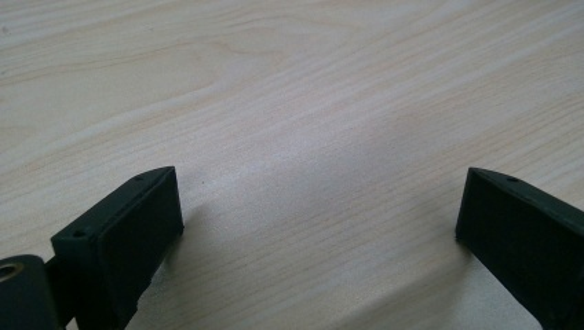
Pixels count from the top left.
As seen in the photo, which lies farther from the camera: the point at (18, 249) or the point at (62, 80)?
Answer: That's the point at (62, 80).
As seen in the photo, which lies farther from the camera: the point at (270, 39) or the point at (354, 282)?
Answer: That's the point at (270, 39).
As seen in the photo, which lies farther from the camera: the point at (123, 160) or the point at (115, 25)?
Answer: That's the point at (115, 25).
From the camera, how far is the point at (526, 68)? A rough figure will do.
Answer: That's 132 mm.
